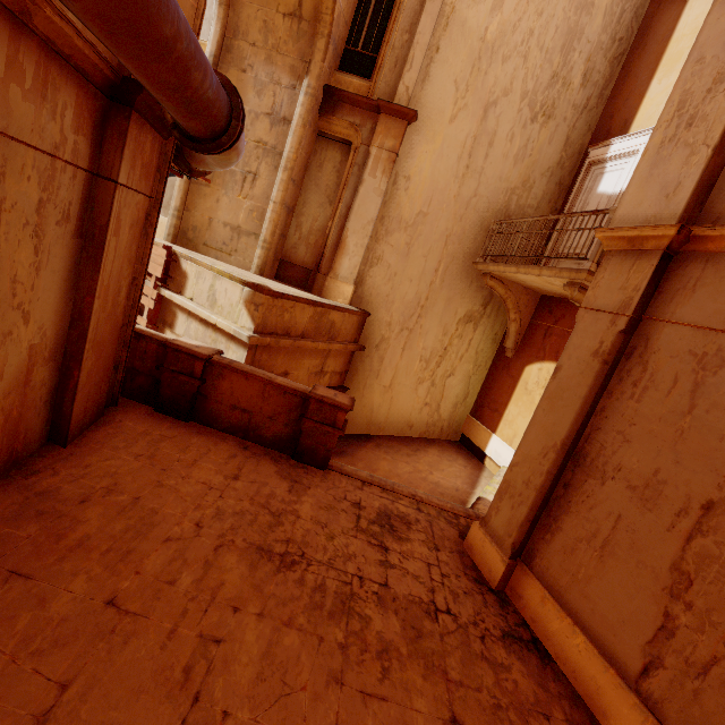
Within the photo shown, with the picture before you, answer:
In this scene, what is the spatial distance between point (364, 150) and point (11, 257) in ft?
25.7

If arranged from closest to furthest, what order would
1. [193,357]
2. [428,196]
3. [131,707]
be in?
1. [131,707]
2. [193,357]
3. [428,196]

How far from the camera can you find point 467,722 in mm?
2955

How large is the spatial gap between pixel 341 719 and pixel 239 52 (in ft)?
38.3

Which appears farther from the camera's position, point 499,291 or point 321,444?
point 499,291

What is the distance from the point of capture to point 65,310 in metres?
3.94

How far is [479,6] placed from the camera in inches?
325

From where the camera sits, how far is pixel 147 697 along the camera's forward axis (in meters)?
2.41

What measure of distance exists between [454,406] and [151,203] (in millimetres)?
9001

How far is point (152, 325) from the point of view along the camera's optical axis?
26.7ft

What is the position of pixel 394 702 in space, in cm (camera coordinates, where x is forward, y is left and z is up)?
(291, -26, -273)

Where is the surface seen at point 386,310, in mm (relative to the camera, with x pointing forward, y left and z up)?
(9773, -657, 1390)

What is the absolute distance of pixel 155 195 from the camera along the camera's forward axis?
4926mm

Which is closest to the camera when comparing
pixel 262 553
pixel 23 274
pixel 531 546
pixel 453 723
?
pixel 453 723

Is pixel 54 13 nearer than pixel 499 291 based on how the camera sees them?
Yes

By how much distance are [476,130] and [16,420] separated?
34.1 feet

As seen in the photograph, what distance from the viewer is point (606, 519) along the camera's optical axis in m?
3.79

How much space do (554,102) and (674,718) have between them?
11.6 metres

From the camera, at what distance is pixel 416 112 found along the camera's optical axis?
8.28 metres

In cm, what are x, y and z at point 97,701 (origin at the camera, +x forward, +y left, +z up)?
(230, 168, -216)

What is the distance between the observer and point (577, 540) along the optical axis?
4008 mm

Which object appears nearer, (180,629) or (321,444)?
(180,629)

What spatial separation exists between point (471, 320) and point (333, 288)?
405 centimetres
